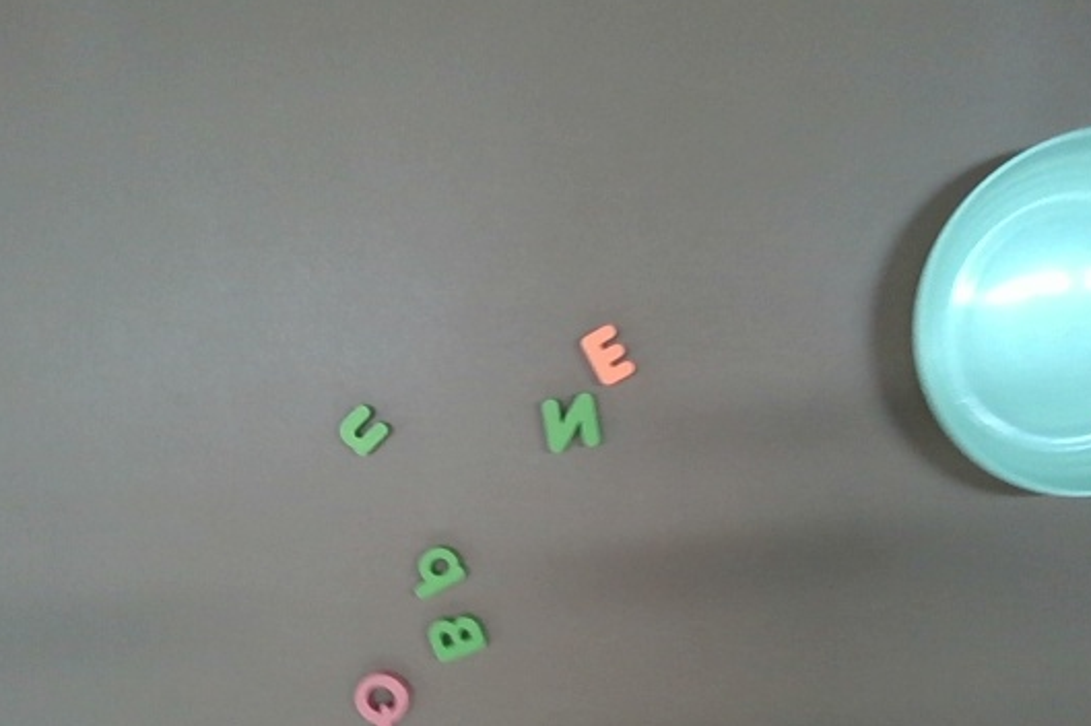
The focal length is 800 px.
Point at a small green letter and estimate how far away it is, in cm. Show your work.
Pixel: (561, 423)
Opposite edges: (545, 427), (598, 417)
Apparent size = √((598 - 545)² + (427 - 417)²) = 54 px
Actual size ≈ 3.1 cm
Distance = focal length × actual size / apparent size = 800 × 3.1 / 54 = 45.9 cm
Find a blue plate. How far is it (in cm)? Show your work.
Pixel: (1048, 310)
Opposite edges: (1048, 141), (1048, 491)
Apparent size = 491 - 141 = 350 px
Actual size ≈ 19.1 cm
Distance = focal length × actual size / apparent size = 800 × 19.1 / 350 = 43.7 cm
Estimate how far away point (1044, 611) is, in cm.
48.4
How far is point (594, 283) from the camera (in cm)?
46.3
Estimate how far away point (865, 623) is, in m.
0.487
